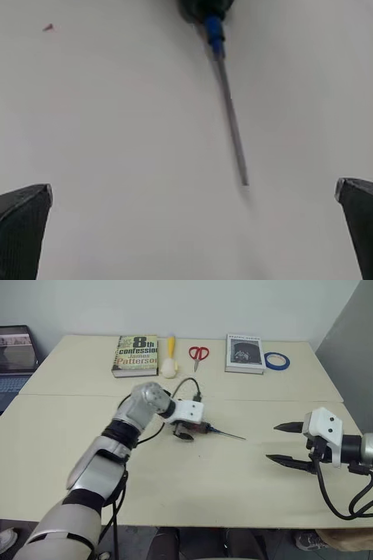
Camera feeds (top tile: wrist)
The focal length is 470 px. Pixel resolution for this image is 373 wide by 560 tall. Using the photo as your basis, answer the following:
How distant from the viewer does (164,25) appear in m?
0.277

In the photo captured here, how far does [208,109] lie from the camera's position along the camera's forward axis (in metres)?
0.254

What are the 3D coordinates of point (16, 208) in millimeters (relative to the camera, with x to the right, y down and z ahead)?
(-30, 12, 79)

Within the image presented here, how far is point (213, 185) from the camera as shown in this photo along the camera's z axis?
0.231 metres

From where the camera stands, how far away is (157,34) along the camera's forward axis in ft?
0.894

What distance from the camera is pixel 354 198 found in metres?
0.098

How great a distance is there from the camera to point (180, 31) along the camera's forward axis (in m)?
0.277

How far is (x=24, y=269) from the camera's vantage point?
0.081 meters

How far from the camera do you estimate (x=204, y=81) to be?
26.3 cm

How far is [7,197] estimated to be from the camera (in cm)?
8.7

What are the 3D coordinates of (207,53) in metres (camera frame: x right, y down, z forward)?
(0.012, -0.050, 0.273)

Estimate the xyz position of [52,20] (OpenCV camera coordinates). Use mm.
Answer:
(-76, -68, 261)
